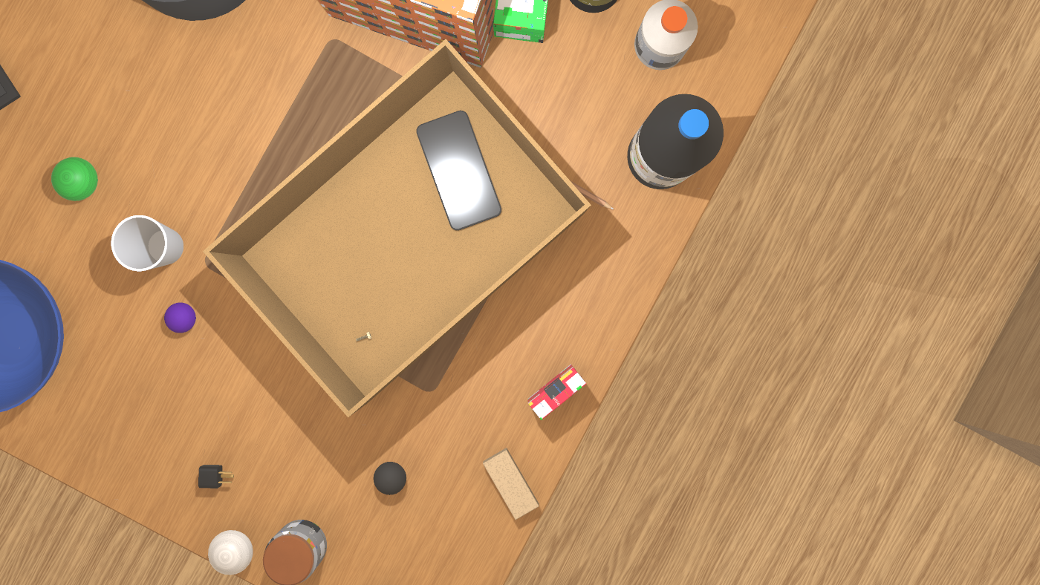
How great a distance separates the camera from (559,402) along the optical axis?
4.969 feet

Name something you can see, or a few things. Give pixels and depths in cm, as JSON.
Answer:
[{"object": "jar", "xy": [294, 552], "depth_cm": 148.6}, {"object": "cup", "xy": [145, 243], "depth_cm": 157.1}]

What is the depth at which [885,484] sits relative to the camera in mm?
2503

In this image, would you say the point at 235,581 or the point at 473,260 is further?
the point at 235,581

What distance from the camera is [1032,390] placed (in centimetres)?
221.7

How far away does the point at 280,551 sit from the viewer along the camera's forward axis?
148.7 centimetres

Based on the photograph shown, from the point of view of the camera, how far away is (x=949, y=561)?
2503 mm

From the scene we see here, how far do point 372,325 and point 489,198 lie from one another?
227 mm

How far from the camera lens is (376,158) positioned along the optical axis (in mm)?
1582

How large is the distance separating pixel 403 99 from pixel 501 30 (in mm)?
159

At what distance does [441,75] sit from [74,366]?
0.617 m

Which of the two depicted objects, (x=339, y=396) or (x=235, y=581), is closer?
(x=339, y=396)

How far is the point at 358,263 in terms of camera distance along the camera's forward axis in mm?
1582

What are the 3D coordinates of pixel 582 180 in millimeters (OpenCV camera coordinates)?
(83, -147, 1585)

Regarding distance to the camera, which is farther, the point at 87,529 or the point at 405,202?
the point at 87,529

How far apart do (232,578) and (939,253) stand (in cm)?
161.9

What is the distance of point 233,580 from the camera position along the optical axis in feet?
8.216

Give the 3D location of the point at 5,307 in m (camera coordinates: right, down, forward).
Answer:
(-0.676, 0.020, 1.582)
